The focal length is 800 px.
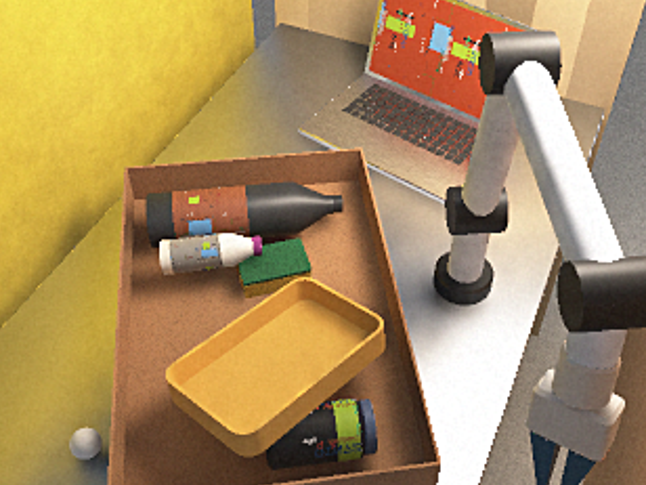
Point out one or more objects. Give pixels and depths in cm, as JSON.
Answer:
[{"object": "laptop", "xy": [416, 89], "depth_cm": 158.9}, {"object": "bottle", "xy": [238, 211], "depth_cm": 127.7}, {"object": "tray", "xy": [275, 364], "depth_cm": 109.7}]

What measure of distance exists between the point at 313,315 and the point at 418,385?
19.3cm

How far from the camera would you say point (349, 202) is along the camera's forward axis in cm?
140.0

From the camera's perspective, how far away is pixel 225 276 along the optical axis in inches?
50.67

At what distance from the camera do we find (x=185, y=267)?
4.018 ft

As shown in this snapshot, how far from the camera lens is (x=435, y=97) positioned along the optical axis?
5.155 feet

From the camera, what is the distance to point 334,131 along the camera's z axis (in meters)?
1.519

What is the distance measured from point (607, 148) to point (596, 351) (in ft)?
6.809

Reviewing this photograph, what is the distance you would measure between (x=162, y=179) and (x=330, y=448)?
0.586 m

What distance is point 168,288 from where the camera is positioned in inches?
49.99

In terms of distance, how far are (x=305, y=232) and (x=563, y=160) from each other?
1.997ft

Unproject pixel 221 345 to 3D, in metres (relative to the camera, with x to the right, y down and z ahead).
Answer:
(-0.139, 0.141, 1.112)

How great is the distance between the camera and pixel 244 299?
1255 mm

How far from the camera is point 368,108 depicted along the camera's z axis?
156.7cm

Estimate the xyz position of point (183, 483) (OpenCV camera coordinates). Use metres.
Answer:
(-0.179, 0.310, 1.048)
